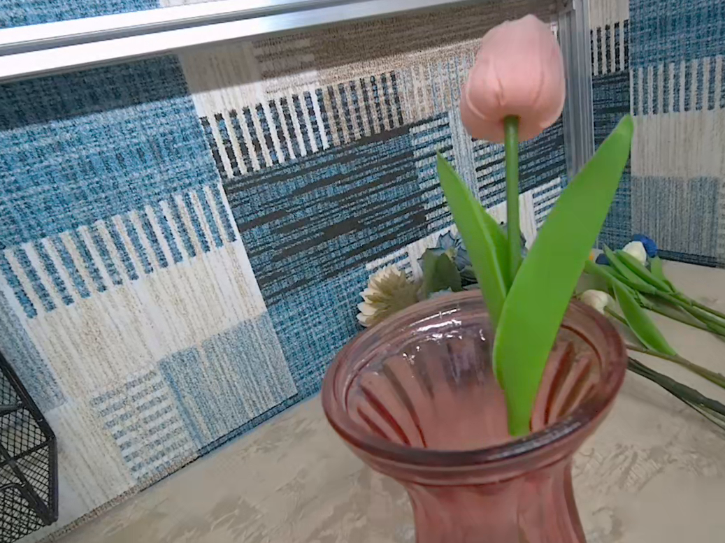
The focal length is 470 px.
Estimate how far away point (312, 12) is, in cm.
46.5
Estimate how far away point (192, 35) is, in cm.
41.1
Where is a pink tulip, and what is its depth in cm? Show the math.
Location: (512, 76)
Endpoints: (465, 81), (564, 75)
Span in the image = sqrt((564 - 465)**2 + (81 - 75)**2) = 99 px
True span ~ 3.4 cm
Distance = focal length * true span / span in the image = 470 * 3.4 / 99 = 16.1 cm
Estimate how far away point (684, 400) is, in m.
0.425
